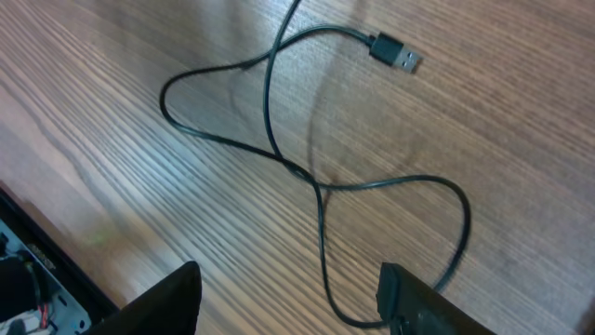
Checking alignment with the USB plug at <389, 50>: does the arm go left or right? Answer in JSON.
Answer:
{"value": "right"}
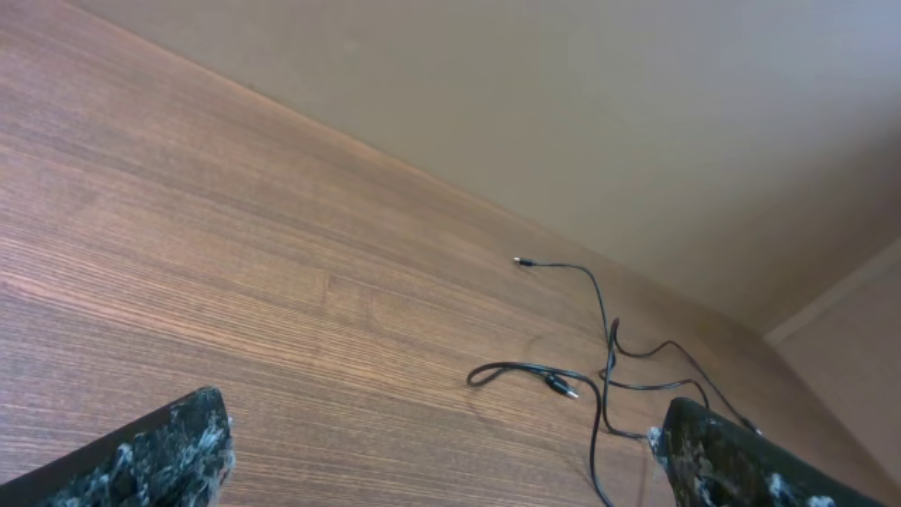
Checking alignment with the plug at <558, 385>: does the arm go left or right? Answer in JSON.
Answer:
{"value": "right"}
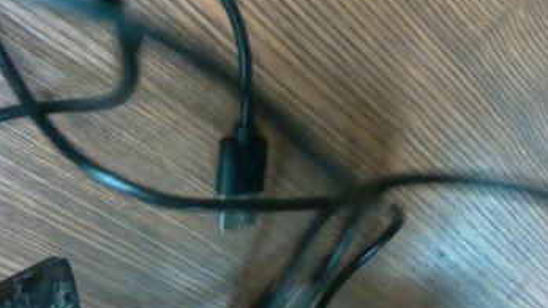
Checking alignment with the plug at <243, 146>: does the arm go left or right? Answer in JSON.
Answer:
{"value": "left"}
